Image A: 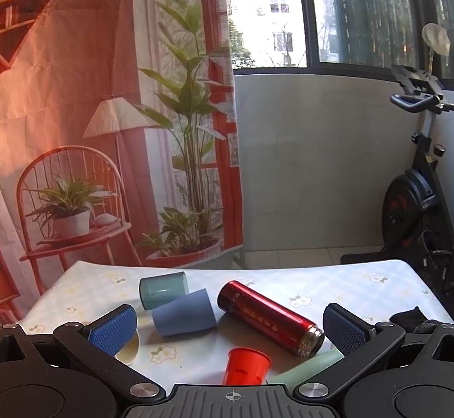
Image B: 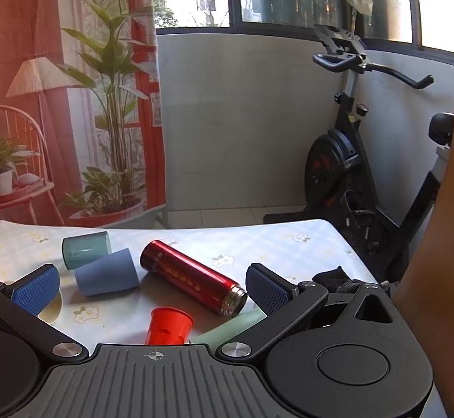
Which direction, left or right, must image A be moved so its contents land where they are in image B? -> left
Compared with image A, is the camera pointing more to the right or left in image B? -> right
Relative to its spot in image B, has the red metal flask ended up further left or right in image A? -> right
